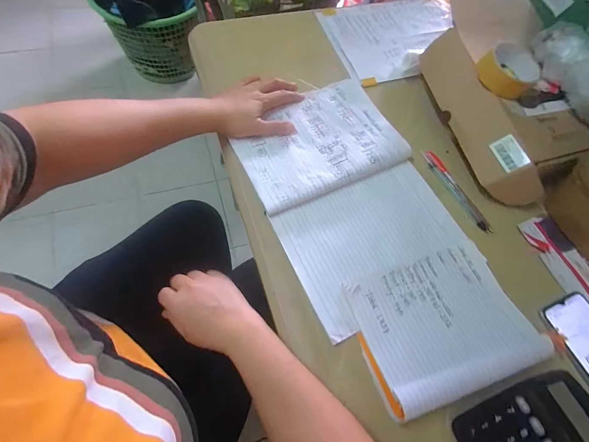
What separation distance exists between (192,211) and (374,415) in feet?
1.609

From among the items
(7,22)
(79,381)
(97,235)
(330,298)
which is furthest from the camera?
(7,22)

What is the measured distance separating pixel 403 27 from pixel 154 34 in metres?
0.964

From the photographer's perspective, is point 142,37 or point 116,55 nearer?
point 142,37

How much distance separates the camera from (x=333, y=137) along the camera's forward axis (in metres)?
0.492

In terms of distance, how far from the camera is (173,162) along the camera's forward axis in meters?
1.250

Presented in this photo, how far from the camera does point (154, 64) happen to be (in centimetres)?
129.1

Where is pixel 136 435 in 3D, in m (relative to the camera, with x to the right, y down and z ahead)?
(-0.114, 0.154, 0.220)

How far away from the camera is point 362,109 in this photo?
51.7cm

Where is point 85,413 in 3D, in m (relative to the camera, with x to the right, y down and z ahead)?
(-0.149, 0.137, 0.215)

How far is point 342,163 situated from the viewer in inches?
18.33

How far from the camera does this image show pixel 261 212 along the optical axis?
43.4cm

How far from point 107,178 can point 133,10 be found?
2.106 ft

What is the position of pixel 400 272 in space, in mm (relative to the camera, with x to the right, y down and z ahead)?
(140, 68, 413)

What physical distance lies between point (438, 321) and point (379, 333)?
75 mm

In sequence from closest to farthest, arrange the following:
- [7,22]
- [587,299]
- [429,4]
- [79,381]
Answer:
[79,381] → [587,299] → [429,4] → [7,22]

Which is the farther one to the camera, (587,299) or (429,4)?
(429,4)

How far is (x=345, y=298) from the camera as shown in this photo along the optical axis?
390 millimetres

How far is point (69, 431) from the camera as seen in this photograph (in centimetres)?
20.1

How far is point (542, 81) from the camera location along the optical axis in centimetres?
50.2

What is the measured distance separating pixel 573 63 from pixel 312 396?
1.914 feet

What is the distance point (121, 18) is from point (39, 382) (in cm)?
131.2

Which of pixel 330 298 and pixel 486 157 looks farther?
pixel 486 157
